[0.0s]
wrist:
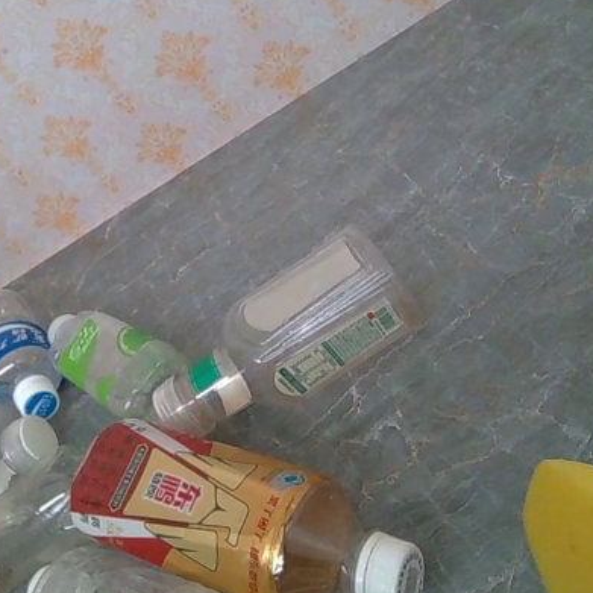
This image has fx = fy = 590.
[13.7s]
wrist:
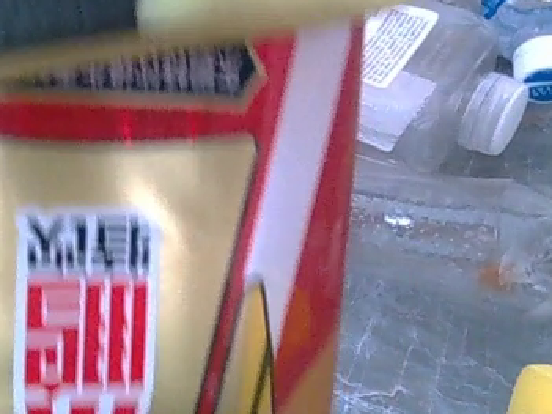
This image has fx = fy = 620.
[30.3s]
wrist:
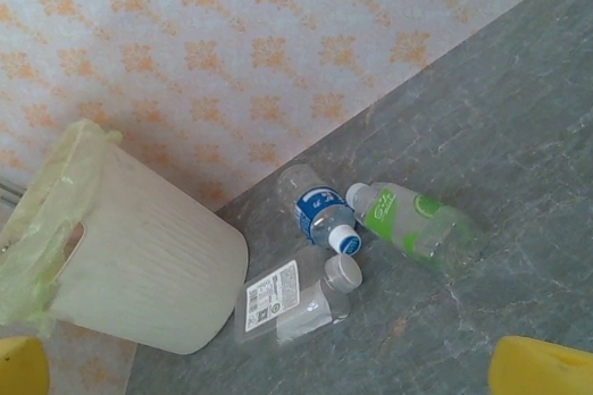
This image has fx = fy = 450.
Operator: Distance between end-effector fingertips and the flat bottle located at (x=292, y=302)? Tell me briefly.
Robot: 15.7 inches.
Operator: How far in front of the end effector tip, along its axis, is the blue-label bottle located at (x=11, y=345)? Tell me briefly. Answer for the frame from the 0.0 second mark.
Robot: Roughly 13.0 inches.
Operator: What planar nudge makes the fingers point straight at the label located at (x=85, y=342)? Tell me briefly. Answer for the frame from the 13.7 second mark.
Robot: Adjust 0.5 inches to the left and 1.2 inches up.
